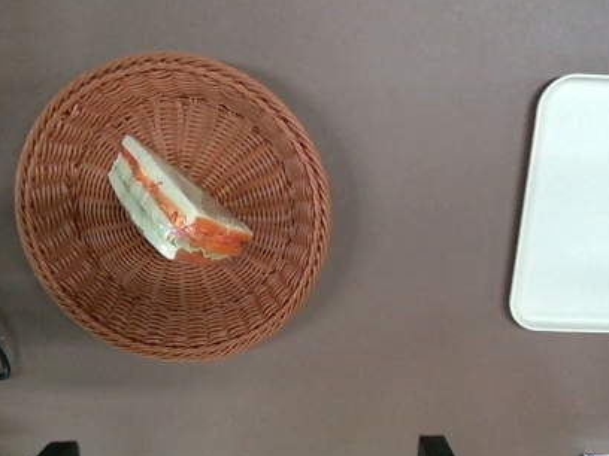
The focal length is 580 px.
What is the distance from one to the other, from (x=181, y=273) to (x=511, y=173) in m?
0.352

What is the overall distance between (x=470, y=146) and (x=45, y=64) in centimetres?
42.3

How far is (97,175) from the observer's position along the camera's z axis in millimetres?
582

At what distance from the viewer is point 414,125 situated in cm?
57.4

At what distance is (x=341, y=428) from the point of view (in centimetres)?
65.3

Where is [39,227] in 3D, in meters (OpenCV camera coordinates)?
(-0.254, 0.000, 0.563)

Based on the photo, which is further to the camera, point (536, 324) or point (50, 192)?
point (536, 324)

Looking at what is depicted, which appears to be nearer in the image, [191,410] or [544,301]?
[544,301]

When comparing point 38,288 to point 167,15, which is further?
point 38,288

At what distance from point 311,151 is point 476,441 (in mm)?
389

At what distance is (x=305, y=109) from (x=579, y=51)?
0.269 metres

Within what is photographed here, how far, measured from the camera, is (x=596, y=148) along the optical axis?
57.0 centimetres

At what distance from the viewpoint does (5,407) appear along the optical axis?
0.662 m

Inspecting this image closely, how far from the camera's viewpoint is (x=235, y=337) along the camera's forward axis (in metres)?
0.581

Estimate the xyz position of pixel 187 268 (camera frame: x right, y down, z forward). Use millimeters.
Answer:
(-121, 43, 604)

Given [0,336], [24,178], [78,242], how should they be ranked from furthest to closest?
[0,336] > [78,242] > [24,178]

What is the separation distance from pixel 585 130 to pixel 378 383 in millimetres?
343

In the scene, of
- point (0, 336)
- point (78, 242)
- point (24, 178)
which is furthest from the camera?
point (0, 336)

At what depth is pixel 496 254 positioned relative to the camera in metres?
0.600

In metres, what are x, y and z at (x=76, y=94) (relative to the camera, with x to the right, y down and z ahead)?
(-0.202, -0.118, 0.527)

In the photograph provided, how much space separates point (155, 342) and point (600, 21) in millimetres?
531

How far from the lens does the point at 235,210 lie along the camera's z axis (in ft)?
1.926

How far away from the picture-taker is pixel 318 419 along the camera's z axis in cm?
65.2
